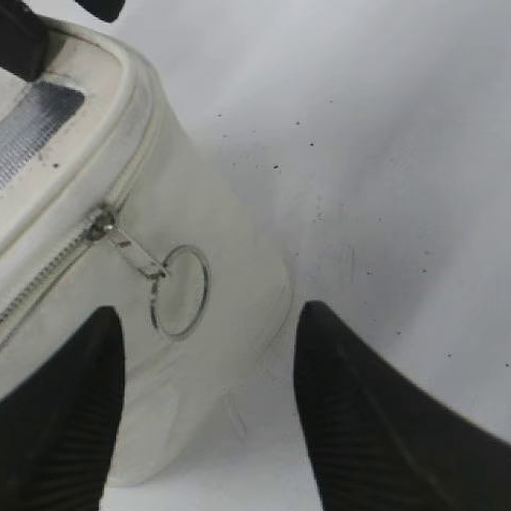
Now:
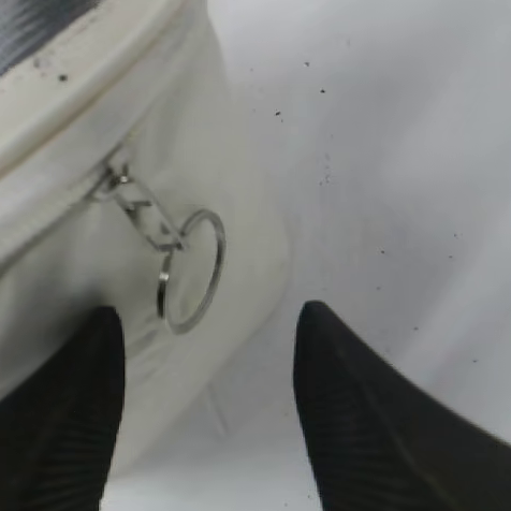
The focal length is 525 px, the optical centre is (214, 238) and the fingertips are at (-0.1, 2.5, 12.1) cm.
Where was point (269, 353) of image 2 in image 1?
[278, 365]
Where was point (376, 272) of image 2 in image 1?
[366, 289]
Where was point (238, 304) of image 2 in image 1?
[244, 322]
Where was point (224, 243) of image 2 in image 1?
[208, 268]
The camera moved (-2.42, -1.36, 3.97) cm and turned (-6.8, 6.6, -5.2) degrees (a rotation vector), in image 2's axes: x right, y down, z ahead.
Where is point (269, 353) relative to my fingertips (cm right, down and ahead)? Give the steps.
In image 1: (278, 365)
Lens distortion: small
With the camera's turn undone = (278, 365) rotated by (6.8, -6.6, 5.2) degrees = (208, 302)
Shift in x = 208 − 269 = -61 px
Pixels from centre = 208 − 214 = -6 px
Depth = (focal length × move right − pixels from centre × move ahead) ÷ shift = (525 × (-2.42) − (-6) × 3.97) ÷ (-61) = (-1270.5 − (-23.82)) ÷ (-61) = -1246.68 ÷ (-61) = 20.4 cm
Right of the camera = (x − centre x) × depth ÷ focal length = (269 − 214) × 20.4 ÷ 525 = 2.1 cm
Down from the camera = (y − centre y) × depth ÷ focal length = (353 − 238) × 20.4 ÷ 525 = 4.5 cm
From the fingertips = (right, down, depth) − fingertips = (2.1, 4.5, 20.4) − (-0.1, 2.5, 12.1) = (2.2, 2.0, 8.3) cm
Would the fingertips close on that exact spot? no
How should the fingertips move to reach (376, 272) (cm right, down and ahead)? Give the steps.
In image 1: (366, 289)
Lens distortion: small
With the camera's turn undone = (366, 289) rotated by (6.8, -6.6, 5.2) degrees = (299, 236)
Shift in x = 299 − 376 = -77 px
Pixels from centre = 299 − 214 = 85 px
Depth = (focal length × move right − pixels from centre × move ahead) ÷ shift = (525 × (-2.42) − 85 × 3.97) ÷ (-77) = (-1270.5 − 337.45) ÷ (-77) = -1607.95 ÷ (-77) = 20.9 cm
Right of the camera = (x − centre x) × depth ÷ focal length = (376 − 214) × 20.9 ÷ 525 = 6.4 cm
Down from the camera = (y − centre y) × depth ÷ focal length = (272 − 238) × 20.9 ÷ 525 = 1.4 cm
From the fingertips = (right, down, depth) − fingertips = (6.4, 1.4, 20.9) − (-0.1, 2.5, 12.1) = (6.5, -1.1, 8.8) cm
Would the fingertips close on that exact spot? no
